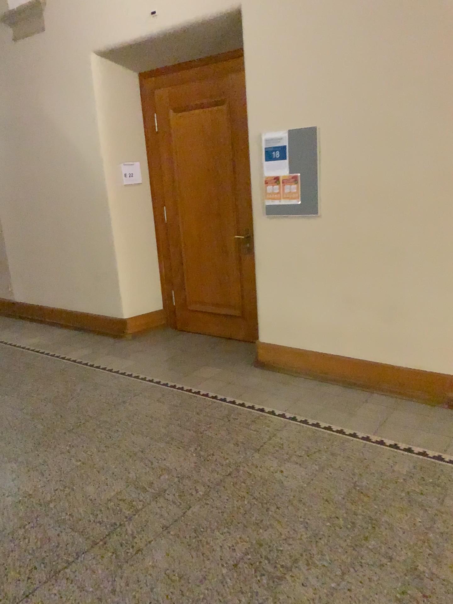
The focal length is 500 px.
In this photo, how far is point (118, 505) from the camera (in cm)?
248

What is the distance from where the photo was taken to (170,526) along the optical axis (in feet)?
7.59

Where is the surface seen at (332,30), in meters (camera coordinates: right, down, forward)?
(0.68, -1.67, 3.16)

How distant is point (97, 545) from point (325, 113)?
2833 millimetres

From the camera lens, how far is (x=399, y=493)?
2.43 metres

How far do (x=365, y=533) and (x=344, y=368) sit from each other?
1.56 meters

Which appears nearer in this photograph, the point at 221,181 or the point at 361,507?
the point at 361,507

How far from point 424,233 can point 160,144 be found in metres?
2.76

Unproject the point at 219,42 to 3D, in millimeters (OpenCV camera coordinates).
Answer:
(-50, -2069, 4098)

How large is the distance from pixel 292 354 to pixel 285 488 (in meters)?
1.49

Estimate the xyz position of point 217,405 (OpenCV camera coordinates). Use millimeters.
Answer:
(-59, 768, 3482)

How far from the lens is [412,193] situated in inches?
122

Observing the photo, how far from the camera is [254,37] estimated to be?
11.5ft

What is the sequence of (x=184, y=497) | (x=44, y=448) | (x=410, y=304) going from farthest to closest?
(x=410, y=304)
(x=44, y=448)
(x=184, y=497)

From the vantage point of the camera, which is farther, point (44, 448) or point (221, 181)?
point (221, 181)

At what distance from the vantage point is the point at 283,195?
11.9 feet

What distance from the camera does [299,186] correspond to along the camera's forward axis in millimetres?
3525

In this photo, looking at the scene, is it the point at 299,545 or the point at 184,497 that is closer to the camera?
the point at 299,545

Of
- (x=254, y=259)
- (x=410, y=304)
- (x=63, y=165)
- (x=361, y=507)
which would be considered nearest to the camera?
(x=361, y=507)

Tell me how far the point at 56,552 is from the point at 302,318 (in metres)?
2.29

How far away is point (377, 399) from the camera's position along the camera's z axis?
3395 millimetres

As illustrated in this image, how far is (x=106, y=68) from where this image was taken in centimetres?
462

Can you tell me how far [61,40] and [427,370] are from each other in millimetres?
4237
